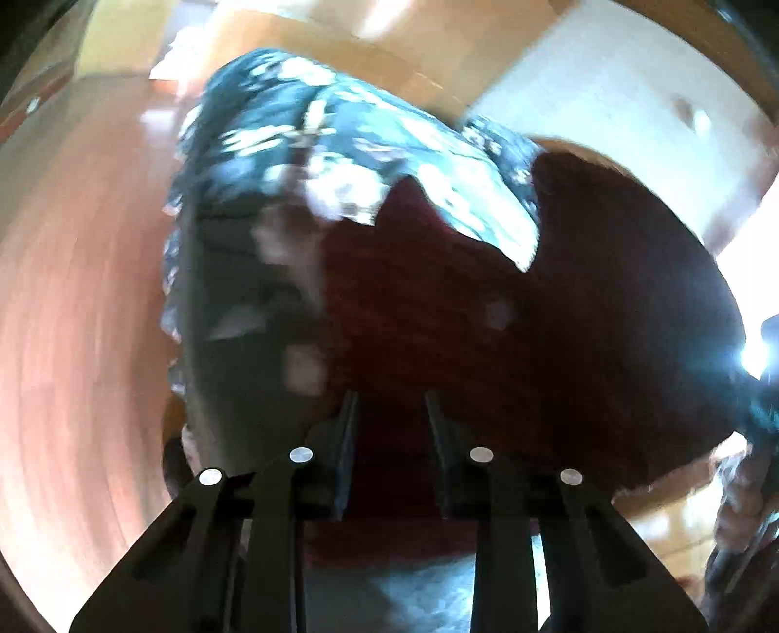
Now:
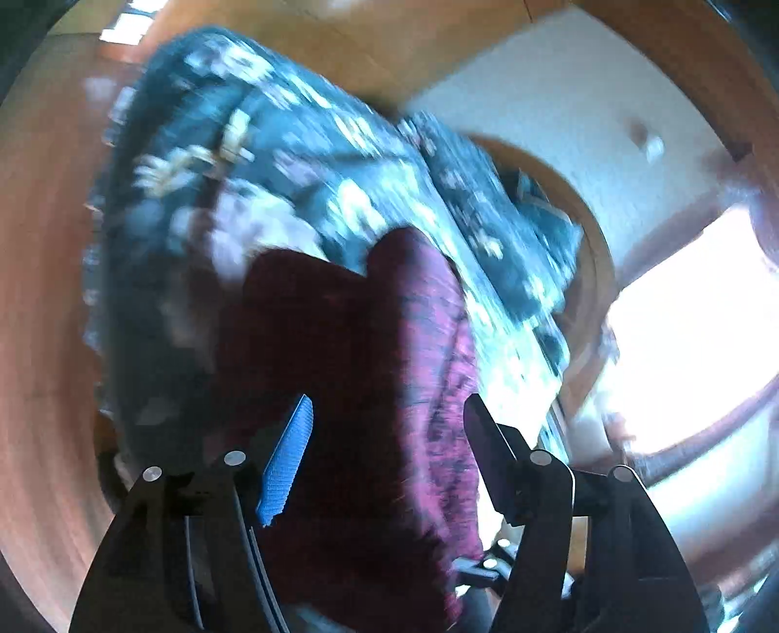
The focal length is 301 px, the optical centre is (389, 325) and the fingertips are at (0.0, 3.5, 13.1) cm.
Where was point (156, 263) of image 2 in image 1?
[249, 200]
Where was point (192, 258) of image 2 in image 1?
[287, 198]
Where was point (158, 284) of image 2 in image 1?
[252, 215]
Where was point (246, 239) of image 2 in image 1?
[336, 192]
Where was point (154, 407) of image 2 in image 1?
[236, 316]
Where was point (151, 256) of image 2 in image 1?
[244, 196]
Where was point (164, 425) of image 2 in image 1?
[244, 336]
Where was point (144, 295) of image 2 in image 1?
[236, 223]
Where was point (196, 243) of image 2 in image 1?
[290, 188]
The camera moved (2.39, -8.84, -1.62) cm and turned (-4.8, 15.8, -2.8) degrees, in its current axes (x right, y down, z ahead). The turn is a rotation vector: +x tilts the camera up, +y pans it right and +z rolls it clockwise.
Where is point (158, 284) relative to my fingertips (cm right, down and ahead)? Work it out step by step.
Same point in image 1: (252, 215)
Lens distortion: too large to triangulate
Depth by eye ≈ 20.2 cm
Right of the camera ≈ -20.0 cm
Down from the camera ≈ -3.5 cm
From the fingertips = (right, down, depth) − fingertips = (-20.0, -3.5, 20.2) − (0.0, 3.5, 13.1) = (-20.0, -7.0, 7.1) cm
Between the fingers? no
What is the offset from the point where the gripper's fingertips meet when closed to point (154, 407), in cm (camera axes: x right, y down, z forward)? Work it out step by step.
Same point in image 1: (236, 316)
Lens distortion: too large to triangulate
Depth by eye ≈ 16.8 cm
Right of the camera ≈ -17.6 cm
Down from the camera ≈ 6.1 cm
From the fingertips = (right, down, depth) − fingertips = (-17.6, 6.1, 16.8) − (0.0, 3.5, 13.1) = (-17.6, 2.6, 3.7) cm
Between the fingers? no
